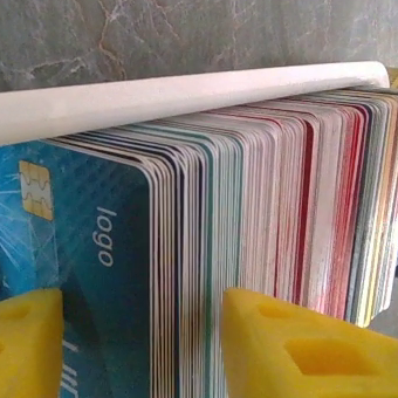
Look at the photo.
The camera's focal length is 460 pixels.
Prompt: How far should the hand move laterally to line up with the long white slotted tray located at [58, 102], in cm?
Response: Around 1.5 centimetres left.

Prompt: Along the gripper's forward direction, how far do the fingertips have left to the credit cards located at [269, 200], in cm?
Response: Around 1.5 centimetres forward.

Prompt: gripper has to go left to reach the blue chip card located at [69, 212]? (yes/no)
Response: Yes

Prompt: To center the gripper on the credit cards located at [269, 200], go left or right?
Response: Looks like right.

